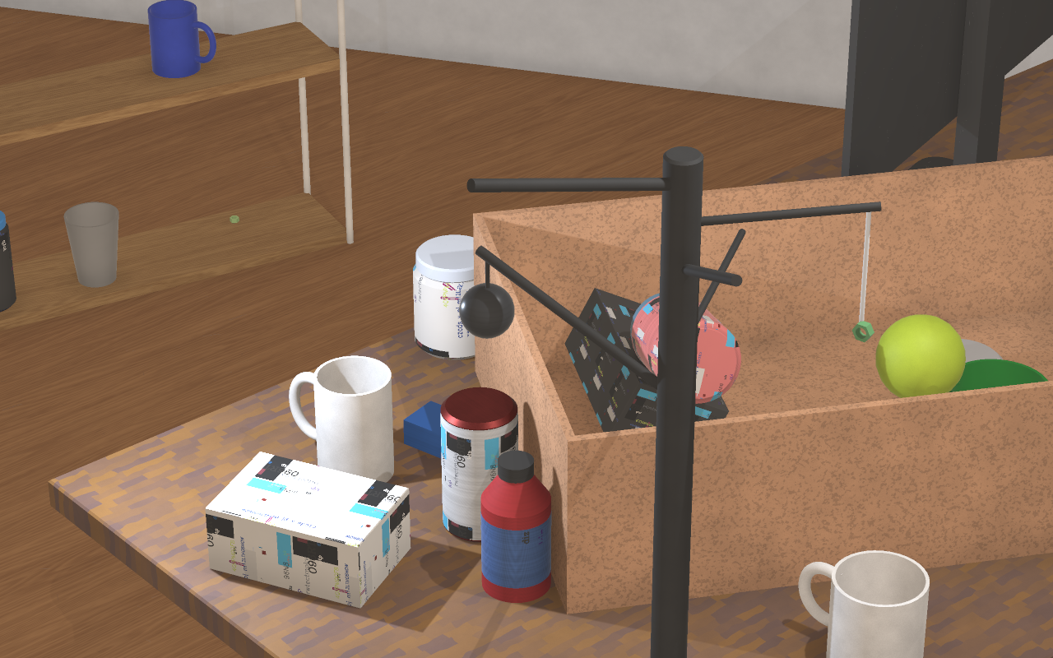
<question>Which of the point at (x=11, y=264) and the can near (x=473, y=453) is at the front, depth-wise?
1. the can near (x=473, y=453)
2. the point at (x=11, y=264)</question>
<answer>1</answer>
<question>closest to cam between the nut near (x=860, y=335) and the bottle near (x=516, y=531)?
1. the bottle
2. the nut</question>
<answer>2</answer>
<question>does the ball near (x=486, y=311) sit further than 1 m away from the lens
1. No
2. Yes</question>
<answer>2</answer>
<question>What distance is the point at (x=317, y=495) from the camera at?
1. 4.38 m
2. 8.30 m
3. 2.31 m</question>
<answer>3</answer>
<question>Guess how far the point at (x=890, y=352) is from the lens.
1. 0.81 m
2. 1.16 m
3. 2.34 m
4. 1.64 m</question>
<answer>3</answer>
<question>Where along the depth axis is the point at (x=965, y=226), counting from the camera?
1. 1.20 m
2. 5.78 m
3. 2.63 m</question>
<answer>3</answer>
